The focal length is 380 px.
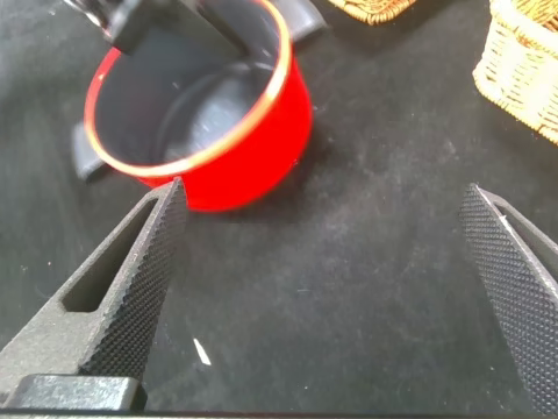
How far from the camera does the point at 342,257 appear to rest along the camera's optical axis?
253mm

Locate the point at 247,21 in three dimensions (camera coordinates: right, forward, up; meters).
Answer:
(-0.023, 0.277, 0.137)

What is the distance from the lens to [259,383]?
23.3cm

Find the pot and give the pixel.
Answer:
(240, 128)

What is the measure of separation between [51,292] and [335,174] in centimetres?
24.8

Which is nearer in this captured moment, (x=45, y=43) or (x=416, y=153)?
(x=416, y=153)

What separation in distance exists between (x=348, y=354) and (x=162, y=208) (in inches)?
6.27

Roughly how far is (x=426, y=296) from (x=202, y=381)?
15.2 centimetres

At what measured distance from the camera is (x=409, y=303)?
0.750 ft

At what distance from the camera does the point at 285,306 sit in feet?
0.819

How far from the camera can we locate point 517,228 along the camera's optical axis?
0.108 metres

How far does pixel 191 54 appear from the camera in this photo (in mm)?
298

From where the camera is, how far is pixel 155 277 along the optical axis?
0.112 m

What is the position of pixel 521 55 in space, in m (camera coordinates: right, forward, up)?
(0.149, 0.224, 0.094)

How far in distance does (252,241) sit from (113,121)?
132 millimetres

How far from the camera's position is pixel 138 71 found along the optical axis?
28.9 centimetres

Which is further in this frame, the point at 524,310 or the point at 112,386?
the point at 524,310
